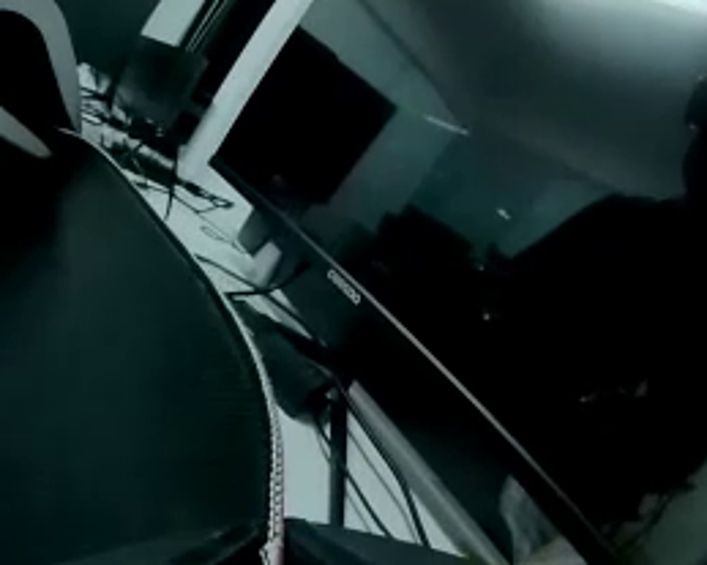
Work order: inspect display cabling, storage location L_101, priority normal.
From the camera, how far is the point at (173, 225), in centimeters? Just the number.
54.6
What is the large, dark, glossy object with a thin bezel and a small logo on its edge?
A monitor
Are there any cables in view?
Yes, several cables
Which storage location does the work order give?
The work order gives storage location L_101.
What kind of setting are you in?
An indoor workspace
